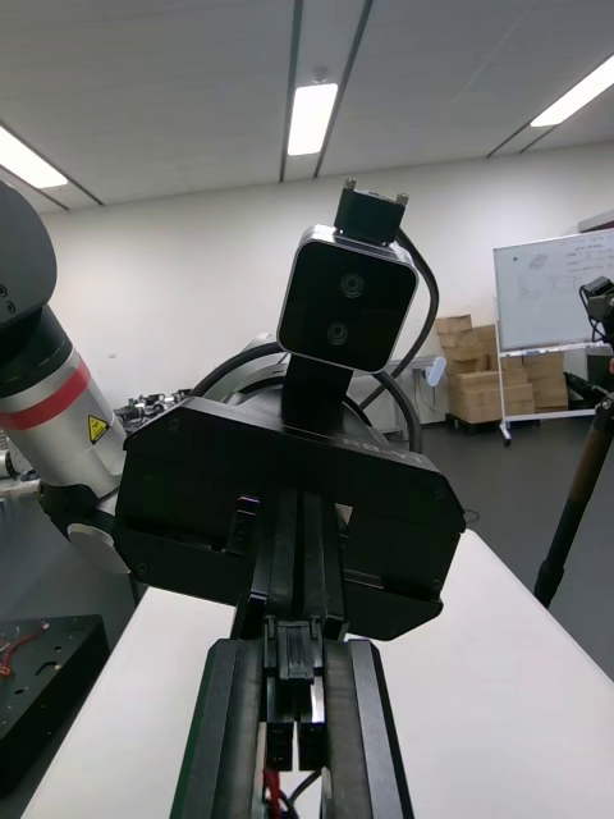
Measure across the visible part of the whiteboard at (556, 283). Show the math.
Physical size ≈ 83.5 cm
Edge pixels: (551, 239), (563, 343)
Size in pixels = √((563 − 551)² + (343 − 239)²) = 105 px
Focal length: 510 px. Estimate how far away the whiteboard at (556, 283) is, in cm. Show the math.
Depth = focal length × physical size ÷ size in pixels = 510 × 83.5 ÷ 105 = 405.6 cm
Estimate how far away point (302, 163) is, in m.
4.374
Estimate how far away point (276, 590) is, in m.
0.115
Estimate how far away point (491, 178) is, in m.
4.756
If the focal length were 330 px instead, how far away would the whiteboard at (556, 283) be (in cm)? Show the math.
Depth = focal length × physical size ÷ size in pixels = 330 × 83.5 ÷ 105 = 262.4 cm
